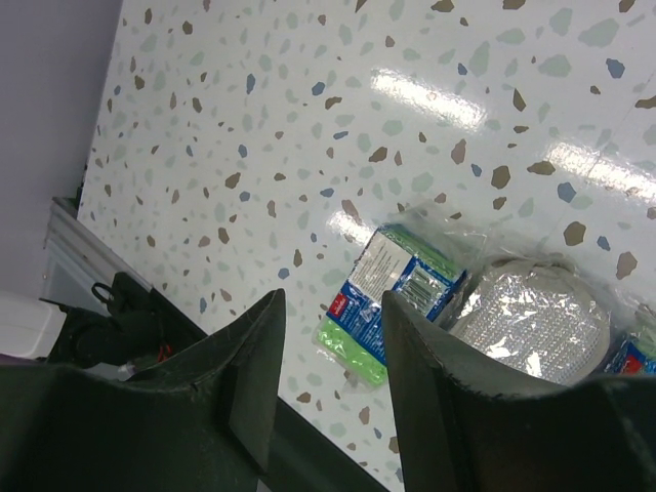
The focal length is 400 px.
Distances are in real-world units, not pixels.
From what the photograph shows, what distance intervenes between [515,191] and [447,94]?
3.95 inches

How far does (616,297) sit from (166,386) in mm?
336

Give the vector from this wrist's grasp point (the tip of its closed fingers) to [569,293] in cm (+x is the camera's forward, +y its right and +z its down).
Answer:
(11.8, 15.7, 1.0)

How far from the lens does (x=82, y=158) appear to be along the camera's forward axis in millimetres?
646

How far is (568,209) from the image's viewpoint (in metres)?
0.31

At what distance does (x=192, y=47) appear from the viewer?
478 millimetres

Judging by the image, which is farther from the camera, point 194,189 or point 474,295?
point 194,189

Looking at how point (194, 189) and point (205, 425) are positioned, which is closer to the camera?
point (205, 425)

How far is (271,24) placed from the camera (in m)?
0.42

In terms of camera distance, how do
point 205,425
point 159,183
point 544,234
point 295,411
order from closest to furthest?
point 205,425 → point 544,234 → point 295,411 → point 159,183

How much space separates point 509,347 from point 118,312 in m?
0.53

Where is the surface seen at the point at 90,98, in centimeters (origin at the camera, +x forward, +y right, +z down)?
(60.6, -37.3, -23.3)

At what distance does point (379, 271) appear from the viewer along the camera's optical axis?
1.059 feet

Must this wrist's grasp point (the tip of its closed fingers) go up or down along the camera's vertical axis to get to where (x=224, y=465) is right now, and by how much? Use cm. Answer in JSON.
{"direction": "down", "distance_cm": 2.1}

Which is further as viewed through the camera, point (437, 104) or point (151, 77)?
point (151, 77)

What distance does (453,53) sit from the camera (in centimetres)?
33.8

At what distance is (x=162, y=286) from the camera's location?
1.803 feet

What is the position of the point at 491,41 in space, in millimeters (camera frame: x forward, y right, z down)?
(322, 125, -170)

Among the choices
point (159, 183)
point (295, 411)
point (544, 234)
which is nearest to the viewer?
point (544, 234)

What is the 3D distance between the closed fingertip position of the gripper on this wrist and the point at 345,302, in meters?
0.19

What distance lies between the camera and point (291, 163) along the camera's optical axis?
427 millimetres

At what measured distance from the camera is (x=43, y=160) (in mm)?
604

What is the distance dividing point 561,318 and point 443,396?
0.798 ft

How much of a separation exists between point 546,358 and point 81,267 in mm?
655

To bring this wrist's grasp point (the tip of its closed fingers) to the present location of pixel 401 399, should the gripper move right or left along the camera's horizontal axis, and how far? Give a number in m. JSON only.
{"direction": "right", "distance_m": 0.019}

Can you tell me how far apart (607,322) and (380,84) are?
26.6 centimetres

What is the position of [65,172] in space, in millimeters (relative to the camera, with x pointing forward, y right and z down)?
(639, -434, -127)
